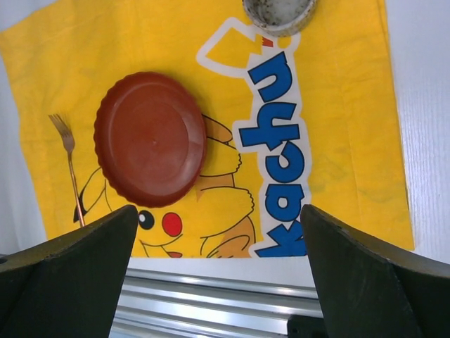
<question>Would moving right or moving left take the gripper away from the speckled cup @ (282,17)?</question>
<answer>Left.</answer>
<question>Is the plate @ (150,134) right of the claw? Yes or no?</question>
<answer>No.</answer>
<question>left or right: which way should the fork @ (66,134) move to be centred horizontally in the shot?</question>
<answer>Right.</answer>
